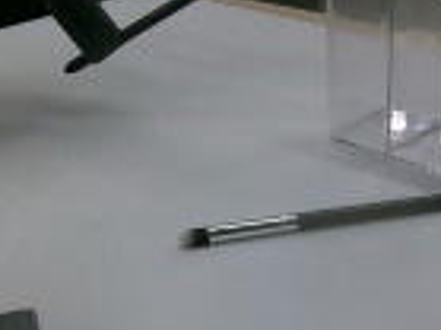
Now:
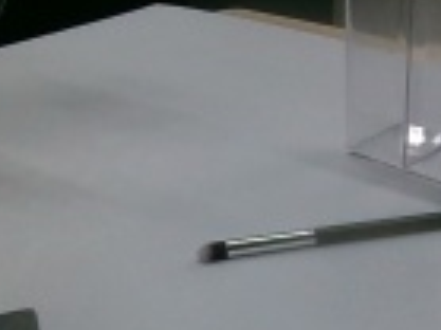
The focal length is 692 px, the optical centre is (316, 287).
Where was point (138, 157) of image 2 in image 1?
[119, 144]
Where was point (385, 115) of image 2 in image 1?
[368, 101]
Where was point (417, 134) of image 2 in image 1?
[399, 120]
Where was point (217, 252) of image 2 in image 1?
[198, 238]
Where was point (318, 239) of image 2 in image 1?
[301, 224]
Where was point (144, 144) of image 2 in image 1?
[126, 131]
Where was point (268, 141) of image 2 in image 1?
[250, 127]
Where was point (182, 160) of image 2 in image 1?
[164, 147]
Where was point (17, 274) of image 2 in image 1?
out of view
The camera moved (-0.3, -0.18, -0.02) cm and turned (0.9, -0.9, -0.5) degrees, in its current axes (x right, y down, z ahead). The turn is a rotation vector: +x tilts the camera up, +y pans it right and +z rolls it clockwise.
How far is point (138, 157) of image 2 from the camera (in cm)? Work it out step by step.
Same point in image 1: (119, 144)
Lens distortion: small
Corrected for the turn = (119, 144) rotated by (-0.9, 0.9, 0.5) degrees = (132, 154)
Shift in x = 132 − 138 = -6 px, too small to triangulate
Depth ≈ 40.1 cm
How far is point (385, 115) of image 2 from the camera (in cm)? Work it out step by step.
Same point in image 1: (368, 101)
Lens distortion: small
Corrected for the turn = (368, 101) rotated by (-0.9, 0.9, 0.5) degrees = (380, 113)
Shift in x = 380 − 385 = -5 px, too small to triangulate
Depth ≈ 36.4 cm
